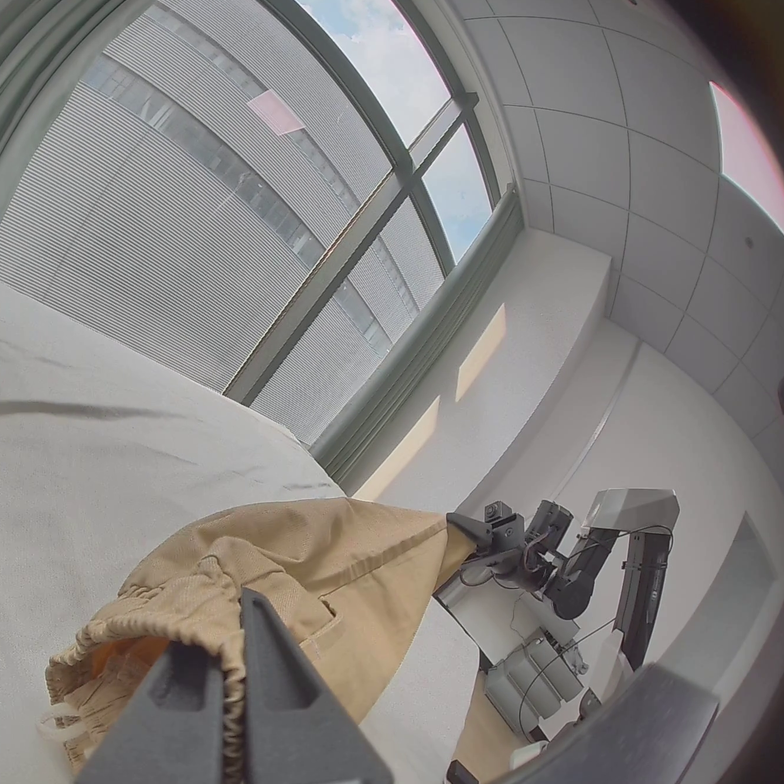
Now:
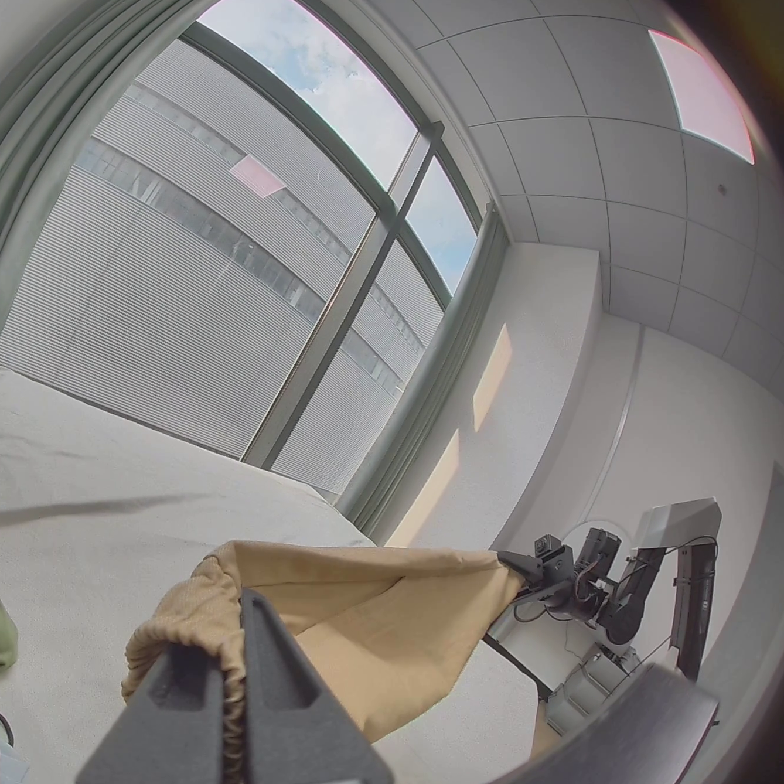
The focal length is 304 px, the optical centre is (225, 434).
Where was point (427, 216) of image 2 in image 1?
[447, 184]
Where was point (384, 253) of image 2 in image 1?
[393, 208]
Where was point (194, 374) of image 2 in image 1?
[184, 301]
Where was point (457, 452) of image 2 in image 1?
[435, 417]
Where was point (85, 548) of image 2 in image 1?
[59, 444]
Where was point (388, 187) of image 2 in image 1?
[410, 144]
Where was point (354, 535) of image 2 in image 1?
[324, 479]
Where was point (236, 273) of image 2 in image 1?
[238, 208]
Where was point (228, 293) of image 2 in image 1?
[228, 223]
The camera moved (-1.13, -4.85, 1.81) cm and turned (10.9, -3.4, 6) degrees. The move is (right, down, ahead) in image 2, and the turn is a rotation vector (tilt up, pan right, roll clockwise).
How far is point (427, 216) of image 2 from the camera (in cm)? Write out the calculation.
In image 1: (447, 184)
Lens distortion: too large to triangulate
Estimated depth: about 147.5 cm
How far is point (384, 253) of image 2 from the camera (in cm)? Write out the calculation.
In image 1: (393, 208)
Lens distortion: too large to triangulate
Estimated depth: about 135.0 cm
